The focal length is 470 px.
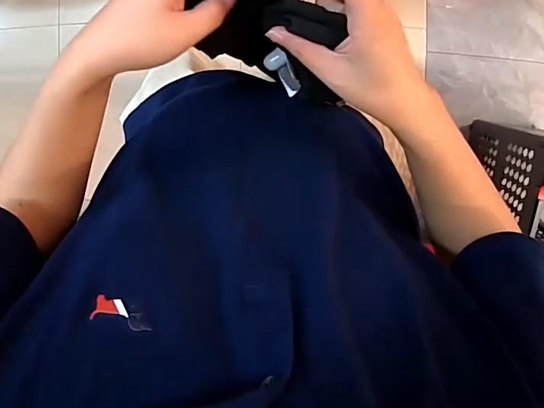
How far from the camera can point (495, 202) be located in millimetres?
383

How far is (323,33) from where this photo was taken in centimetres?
30.7

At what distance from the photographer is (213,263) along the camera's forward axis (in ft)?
0.951

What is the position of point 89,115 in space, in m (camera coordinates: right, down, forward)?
(-0.139, -0.067, 0.337)

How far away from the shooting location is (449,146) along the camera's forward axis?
351mm

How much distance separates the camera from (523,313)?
279mm

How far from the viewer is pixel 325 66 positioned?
319mm

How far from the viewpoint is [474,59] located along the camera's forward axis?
1.402 meters

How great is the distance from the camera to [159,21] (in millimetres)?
285

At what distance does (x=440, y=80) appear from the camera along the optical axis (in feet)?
4.657

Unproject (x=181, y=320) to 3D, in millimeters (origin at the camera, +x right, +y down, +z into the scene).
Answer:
(-48, 65, 253)

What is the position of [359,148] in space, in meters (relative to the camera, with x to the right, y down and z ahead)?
(0.085, -0.052, 0.446)
